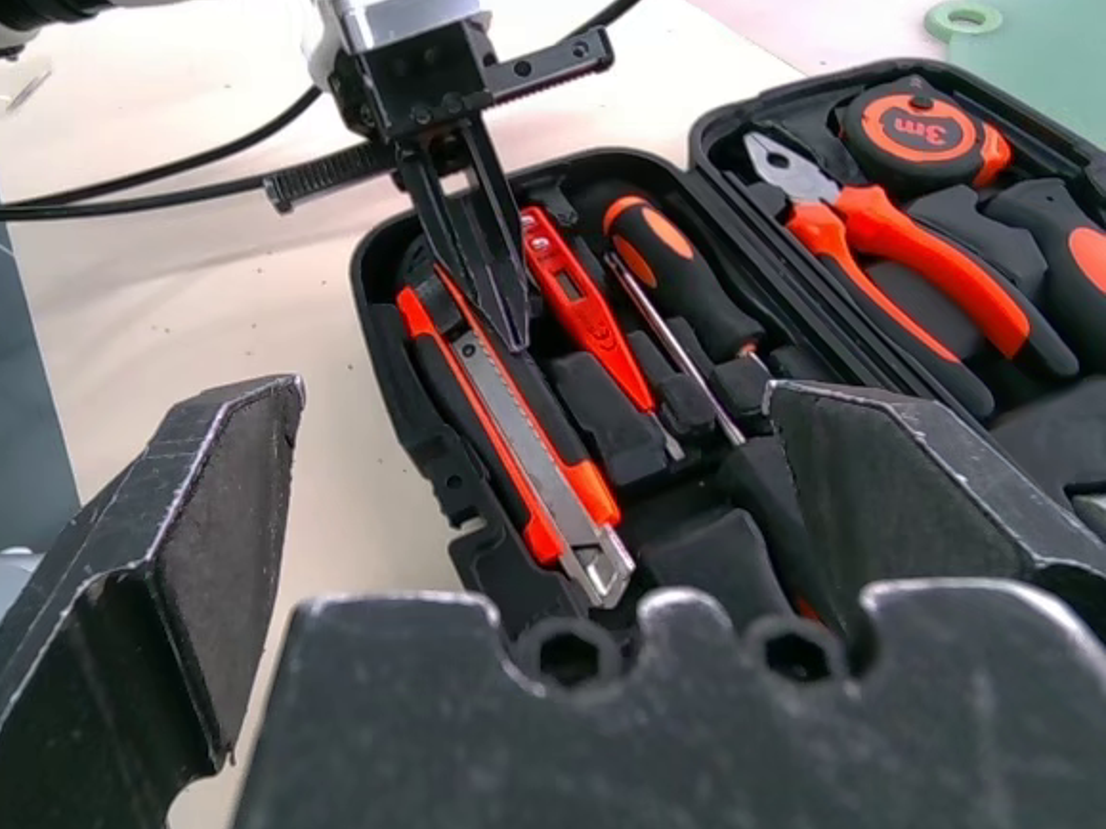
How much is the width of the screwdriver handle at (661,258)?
22mm
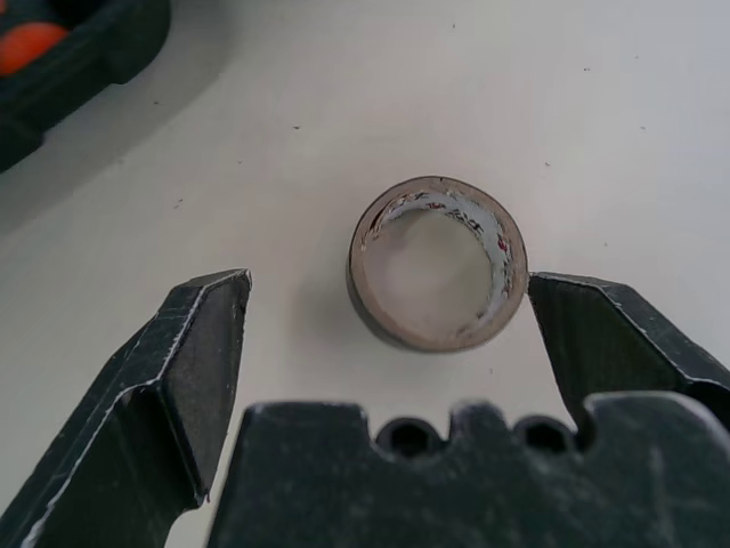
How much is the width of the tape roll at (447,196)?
53mm
